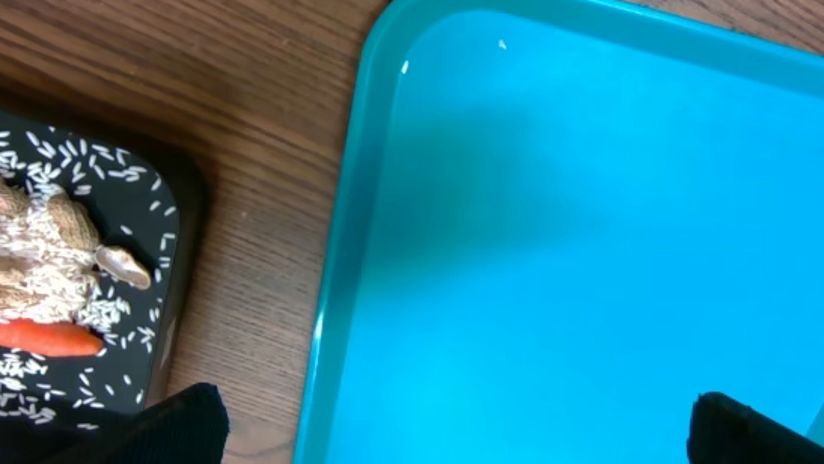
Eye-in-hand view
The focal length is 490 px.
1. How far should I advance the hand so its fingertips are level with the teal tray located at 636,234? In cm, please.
Around 14.5cm.
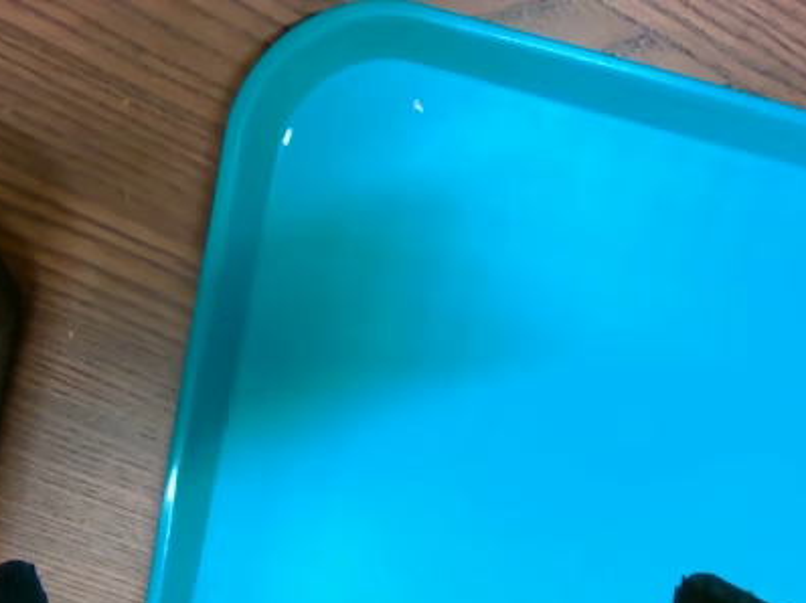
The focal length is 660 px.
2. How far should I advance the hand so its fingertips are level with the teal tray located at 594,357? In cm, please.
Around 14.6cm.
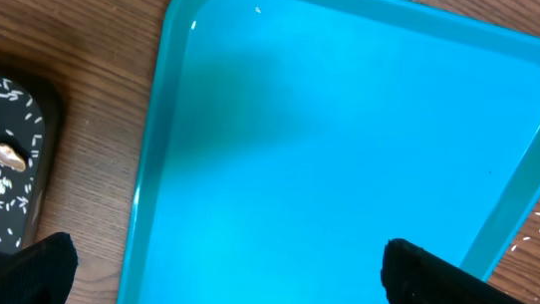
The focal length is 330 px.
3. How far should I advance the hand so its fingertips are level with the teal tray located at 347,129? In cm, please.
Around 14.6cm.
